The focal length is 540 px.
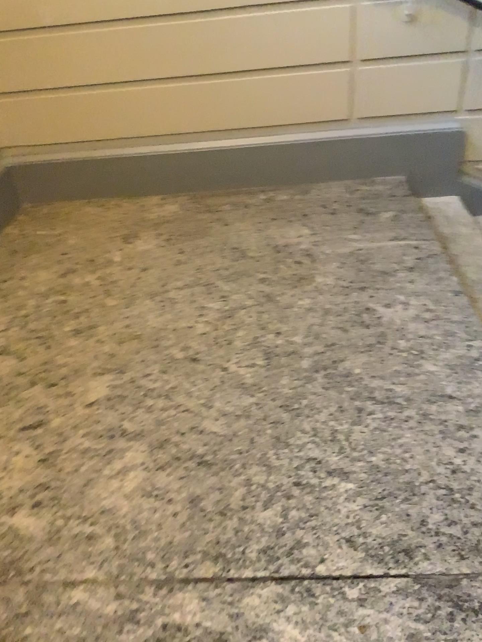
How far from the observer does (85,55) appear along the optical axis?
2.88m

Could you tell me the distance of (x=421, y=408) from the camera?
1.75 m

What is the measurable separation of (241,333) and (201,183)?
4.68 ft

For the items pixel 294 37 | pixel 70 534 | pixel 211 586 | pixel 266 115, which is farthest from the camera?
pixel 266 115

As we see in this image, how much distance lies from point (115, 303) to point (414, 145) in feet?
6.34

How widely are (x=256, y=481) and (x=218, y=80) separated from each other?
2.23 meters

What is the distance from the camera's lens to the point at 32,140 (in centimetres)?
316

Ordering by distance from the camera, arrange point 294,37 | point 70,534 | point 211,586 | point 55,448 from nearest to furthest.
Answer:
point 211,586, point 70,534, point 55,448, point 294,37

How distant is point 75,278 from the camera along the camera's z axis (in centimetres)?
261

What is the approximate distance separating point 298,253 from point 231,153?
92 centimetres

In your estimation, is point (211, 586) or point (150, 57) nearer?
point (211, 586)

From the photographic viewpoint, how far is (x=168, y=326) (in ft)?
7.34

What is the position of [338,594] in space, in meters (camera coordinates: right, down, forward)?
(0.24, 0.68, 1.31)

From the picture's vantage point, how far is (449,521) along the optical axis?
1.43 meters

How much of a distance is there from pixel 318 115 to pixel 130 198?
3.99ft

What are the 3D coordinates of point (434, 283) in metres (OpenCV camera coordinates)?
(0.83, -0.13, 2.29)

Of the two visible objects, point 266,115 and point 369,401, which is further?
point 266,115

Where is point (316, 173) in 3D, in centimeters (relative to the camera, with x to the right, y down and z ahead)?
(45, -83, 318)

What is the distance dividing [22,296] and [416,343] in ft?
5.82

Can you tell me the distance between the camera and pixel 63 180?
3264mm

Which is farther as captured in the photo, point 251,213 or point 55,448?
point 251,213

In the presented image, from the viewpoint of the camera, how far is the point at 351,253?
2.56 m

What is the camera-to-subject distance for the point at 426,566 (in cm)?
135
